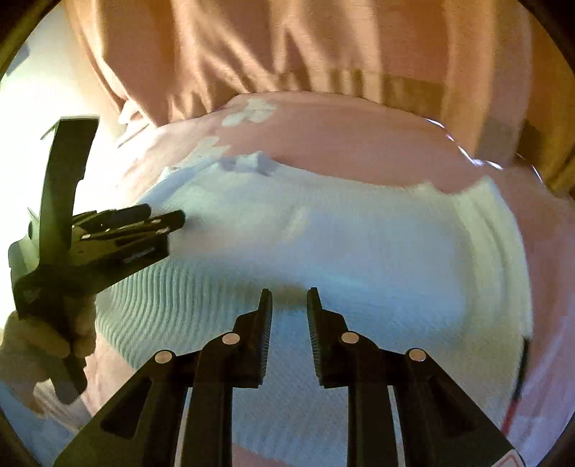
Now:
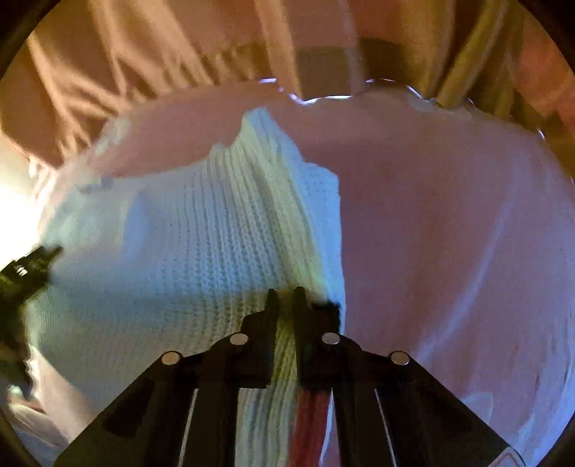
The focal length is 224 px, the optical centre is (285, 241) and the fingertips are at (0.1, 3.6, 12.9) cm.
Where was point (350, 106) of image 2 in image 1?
[505, 178]
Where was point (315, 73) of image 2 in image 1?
[490, 142]
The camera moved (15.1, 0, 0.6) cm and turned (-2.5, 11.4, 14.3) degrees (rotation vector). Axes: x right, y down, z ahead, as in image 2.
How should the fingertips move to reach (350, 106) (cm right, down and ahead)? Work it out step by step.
Same point in image 1: (505, 178)
Lens distortion: too large to triangulate
Estimated depth ≈ 23.2 cm
Right of the camera ≈ 8.2 cm
Down from the camera ≈ -16.7 cm
Offset = (right, down, depth) − fingertips = (8.2, -16.7, 23.2) − (0.1, 3.6, 12.9) = (8.1, -20.3, 10.3) cm
Between the fingers? no
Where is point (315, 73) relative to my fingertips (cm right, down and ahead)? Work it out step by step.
Same point in image 1: (490, 142)
Lens distortion: too large to triangulate
Estimated depth ≈ 20.0 cm
Right of the camera ≈ 3.5 cm
Down from the camera ≈ -19.1 cm
Offset = (right, down, depth) − fingertips = (3.5, -19.1, 20.0) − (0.1, 3.6, 12.9) = (3.4, -22.7, 7.1) cm
Between the fingers? no
